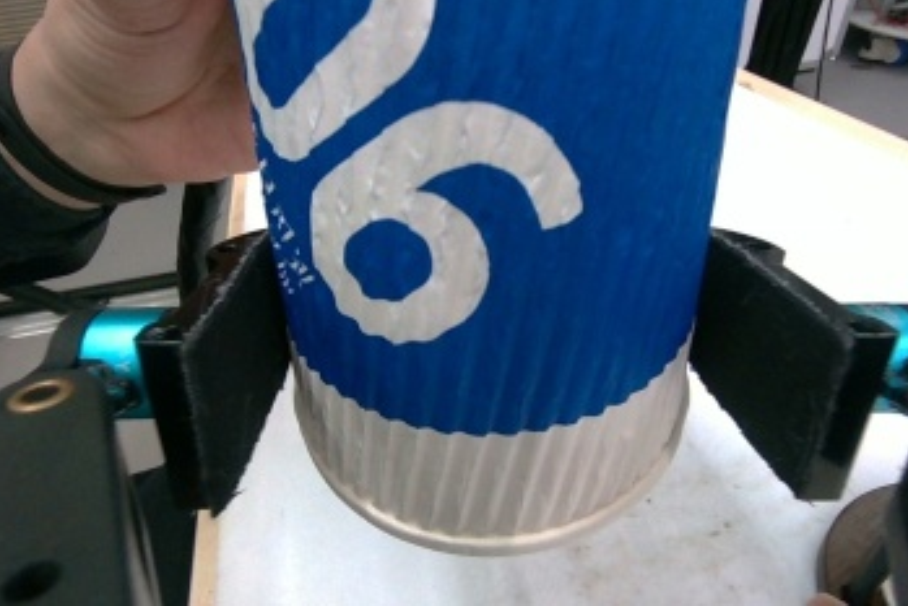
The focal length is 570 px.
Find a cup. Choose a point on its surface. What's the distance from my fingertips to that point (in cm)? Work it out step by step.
Where the fingertips would meet: pixel (486, 326), depth ≈ 11.2 cm
Cup: pixel (490, 118), depth ≈ 6.4 cm
Forward = object depth − fingertip depth = 6.4 − 11.2 = -4.8 cm
Right of the fingertips ≈ -0.3 cm
Down from the fingertips ≈ -2.6 cm
Total distance = √(forward² + right² + down²) = √((-4.8)² + (-0.3)² + (-2.6)²) = 5.5 cm
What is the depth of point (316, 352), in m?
0.09
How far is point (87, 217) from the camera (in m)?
0.23
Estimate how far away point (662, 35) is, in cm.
6.2
